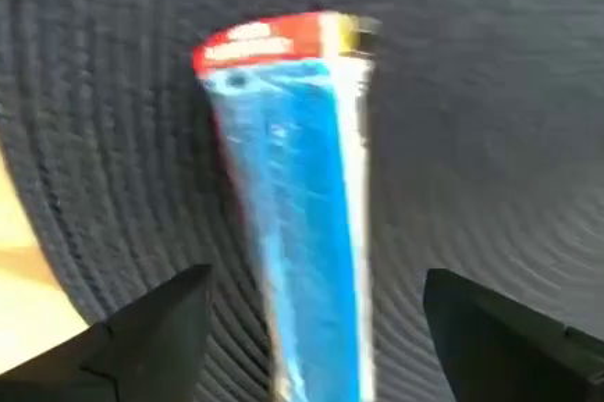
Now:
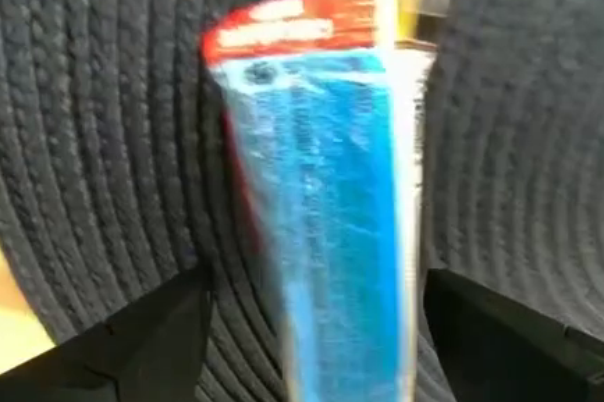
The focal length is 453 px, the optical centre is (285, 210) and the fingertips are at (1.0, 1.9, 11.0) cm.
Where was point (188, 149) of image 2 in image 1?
[184, 141]
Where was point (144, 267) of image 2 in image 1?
[150, 241]
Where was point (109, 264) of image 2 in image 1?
[122, 239]
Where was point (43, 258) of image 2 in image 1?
[68, 235]
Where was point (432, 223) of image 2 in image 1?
[378, 189]
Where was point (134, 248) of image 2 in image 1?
[143, 225]
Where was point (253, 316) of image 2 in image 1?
[241, 277]
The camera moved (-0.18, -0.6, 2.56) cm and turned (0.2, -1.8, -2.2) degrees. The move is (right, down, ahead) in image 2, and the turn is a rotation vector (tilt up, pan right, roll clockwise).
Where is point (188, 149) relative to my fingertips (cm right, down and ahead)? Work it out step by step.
In image 1: (184, 141)
Lens distortion: small, but the point shifts too little to triangulate reliably
Depth by eye ≈ 9.5 cm
Right of the camera = (x − centre x) × depth / focal length = (188 − 285) × 9.5 / 453 = -2.0 cm
Down from the camera = (y − centre y) × depth / focal length = (149 − 210) × 9.5 / 453 = -1.3 cm
From the fingertips = (right, down, depth) − fingertips = (-2.0, -1.3, 9.5) − (1.0, 1.9, 11.0) = (-3.0, -3.2, -1.5) cm
Is that point where the fingertips would close? no
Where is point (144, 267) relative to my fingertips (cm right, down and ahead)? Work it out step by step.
In image 1: (150, 241)
Lens distortion: small
Corrected for the turn = (150, 241) rotated by (-0.2, 1.8, 2.2) degrees = (164, 237)
Shift in y = 237 − 267 = -30 px
Pixels from centre = 237 − 210 = 27 px
Depth = (focal length × move down − pixels from centre × move ahead) / shift = (453 × (-0.6) − 27 × 2.56) / (-30) = (-271.8 − 69.12) / (-30) = -340.92 / (-30) = 11.4 cm
Right of the camera = (x − centre x) × depth / focal length = (144 − 285) × 11.4 / 453 = -3.5 cm
Down from the camera = (y − centre y) × depth / focal length = (267 − 210) × 11.4 / 453 = 1.4 cm
From the fingertips = (right, down, depth) − fingertips = (-3.5, 1.4, 11.4) − (1.0, 1.9, 11.0) = (-4.5, -0.5, 0.4) cm
Is that point where the fingertips would close? maybe
